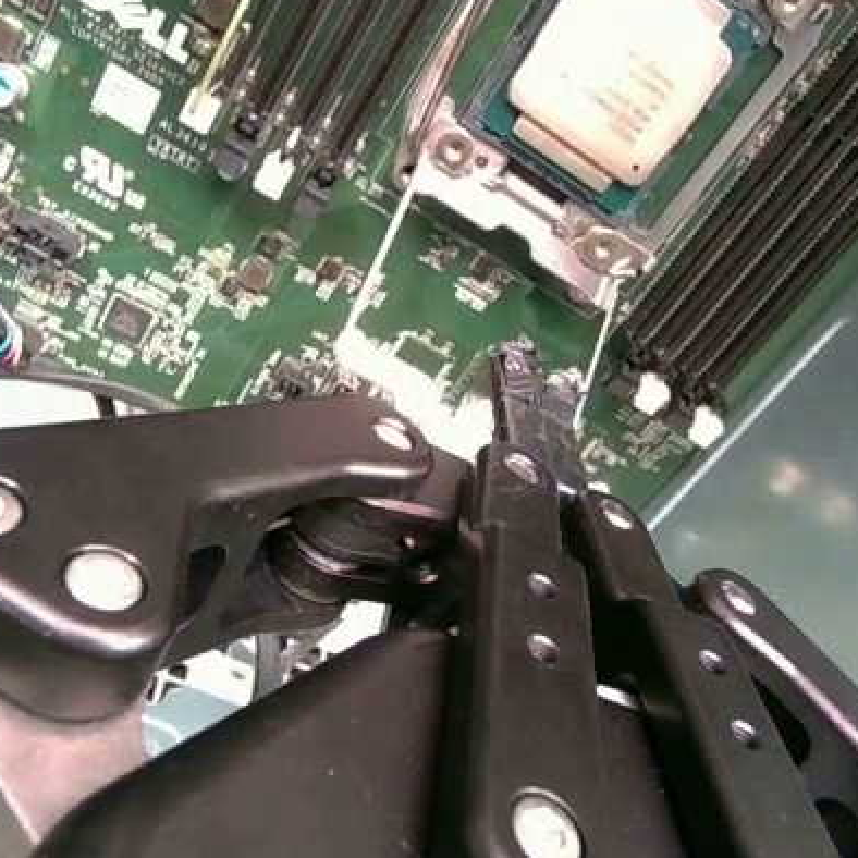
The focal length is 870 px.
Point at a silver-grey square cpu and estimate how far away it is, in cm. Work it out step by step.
Position in the image: (630, 59)
Endpoints: (549, 15), (695, 121)
Apparent size = sqrt((695 - 549)^2 + (121 - 15)^2) = 180 px
Real size: about 4.3 cm
Distance = focal length * real size / apparent size = 870 * 4.3 / 180 = 20.8 cm
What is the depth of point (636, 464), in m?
0.268
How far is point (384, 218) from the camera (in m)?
0.223
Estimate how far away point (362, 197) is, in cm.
21.9
